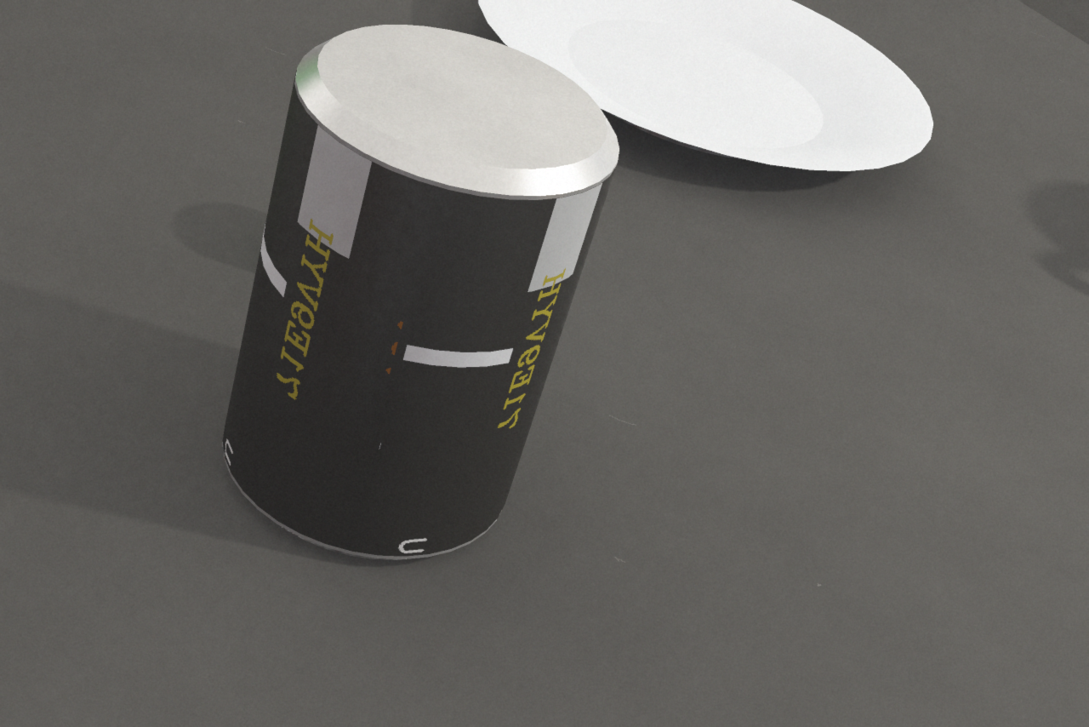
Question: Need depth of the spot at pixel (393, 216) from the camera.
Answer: around 34.0 centimetres

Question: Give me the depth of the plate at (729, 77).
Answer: around 70.0 centimetres

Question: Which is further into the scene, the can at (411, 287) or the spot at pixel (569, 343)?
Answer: the spot at pixel (569, 343)

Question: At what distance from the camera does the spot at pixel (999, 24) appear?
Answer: around 87.5 centimetres

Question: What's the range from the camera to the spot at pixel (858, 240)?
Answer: around 61.3 centimetres

